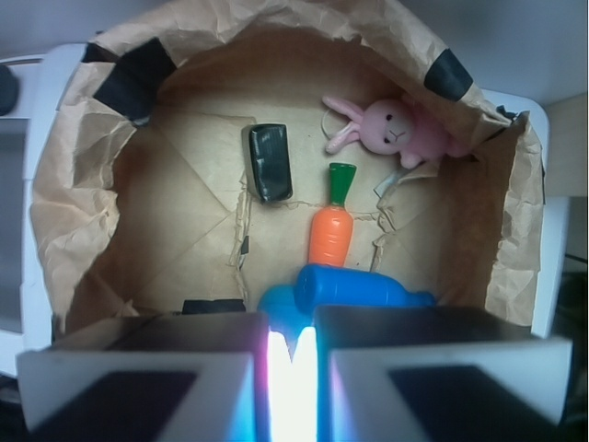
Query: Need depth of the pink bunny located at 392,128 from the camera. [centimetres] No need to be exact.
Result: 21 cm
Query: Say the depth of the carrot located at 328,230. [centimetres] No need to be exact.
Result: 22 cm
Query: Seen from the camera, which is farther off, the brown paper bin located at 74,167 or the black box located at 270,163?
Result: the black box
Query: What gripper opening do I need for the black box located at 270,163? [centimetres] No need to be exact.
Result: 3 cm
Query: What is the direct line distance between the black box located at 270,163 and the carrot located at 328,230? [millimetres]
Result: 64 mm
